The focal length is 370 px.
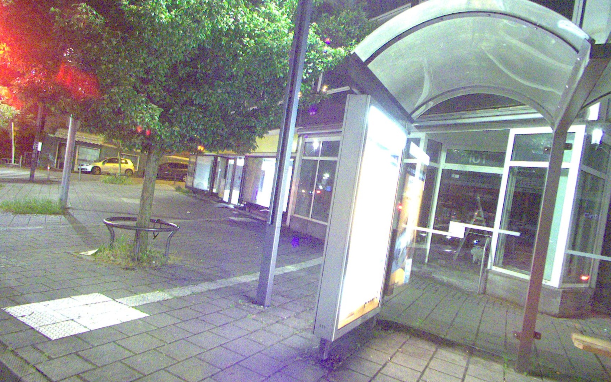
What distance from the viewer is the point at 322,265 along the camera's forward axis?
7.41 m

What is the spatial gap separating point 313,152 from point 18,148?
96.1ft

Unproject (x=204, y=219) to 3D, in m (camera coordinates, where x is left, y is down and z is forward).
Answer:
(3.32, 0.91, 11.85)

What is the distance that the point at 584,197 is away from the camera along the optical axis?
6868 millimetres

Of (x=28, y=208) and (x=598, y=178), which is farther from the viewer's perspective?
(x=28, y=208)

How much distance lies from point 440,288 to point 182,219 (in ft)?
25.6

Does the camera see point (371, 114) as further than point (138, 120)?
No

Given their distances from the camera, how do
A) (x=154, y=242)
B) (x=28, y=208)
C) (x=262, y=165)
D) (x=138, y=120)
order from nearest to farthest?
(x=138, y=120), (x=154, y=242), (x=28, y=208), (x=262, y=165)

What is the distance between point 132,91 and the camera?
4.39 meters

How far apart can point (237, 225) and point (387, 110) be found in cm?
875

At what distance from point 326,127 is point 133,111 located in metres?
7.13

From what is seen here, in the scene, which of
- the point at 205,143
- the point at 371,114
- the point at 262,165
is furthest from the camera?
the point at 262,165

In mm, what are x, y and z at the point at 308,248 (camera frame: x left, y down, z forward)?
(-79, 1388, 9160)

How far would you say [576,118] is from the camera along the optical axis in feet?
10.1

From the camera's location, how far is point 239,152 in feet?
20.7

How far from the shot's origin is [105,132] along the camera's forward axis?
17.3 feet

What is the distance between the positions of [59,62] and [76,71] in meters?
0.91

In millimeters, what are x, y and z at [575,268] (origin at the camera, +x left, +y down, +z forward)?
(-4954, 1368, 6894)

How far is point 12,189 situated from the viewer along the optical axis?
1341 cm

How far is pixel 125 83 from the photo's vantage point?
4414 millimetres

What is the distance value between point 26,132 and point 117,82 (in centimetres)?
2777

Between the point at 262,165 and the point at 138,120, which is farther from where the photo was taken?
the point at 262,165

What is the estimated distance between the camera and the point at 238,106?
6300mm
